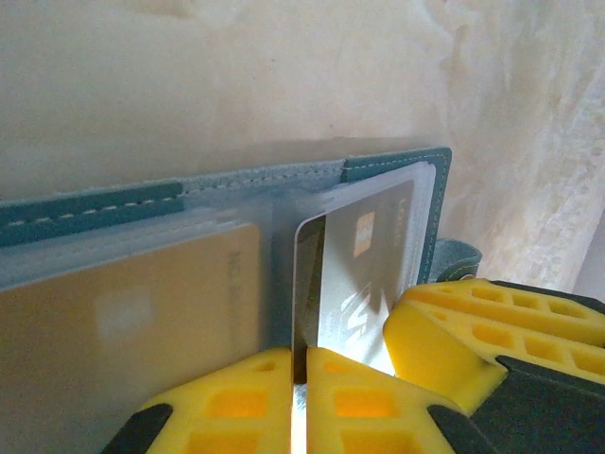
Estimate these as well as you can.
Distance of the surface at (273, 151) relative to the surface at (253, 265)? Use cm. 2.5 centimeters.
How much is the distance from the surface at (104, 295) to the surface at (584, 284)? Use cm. 70.1 centimeters.
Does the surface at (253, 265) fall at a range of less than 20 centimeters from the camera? Yep.
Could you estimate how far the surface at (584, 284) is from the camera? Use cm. 56.8 centimeters.
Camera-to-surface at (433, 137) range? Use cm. 12.9 centimeters.
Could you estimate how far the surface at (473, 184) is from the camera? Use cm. 16.6 centimeters.
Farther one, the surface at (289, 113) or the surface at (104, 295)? The surface at (289, 113).
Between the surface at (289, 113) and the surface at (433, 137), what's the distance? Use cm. 6.8 centimeters.
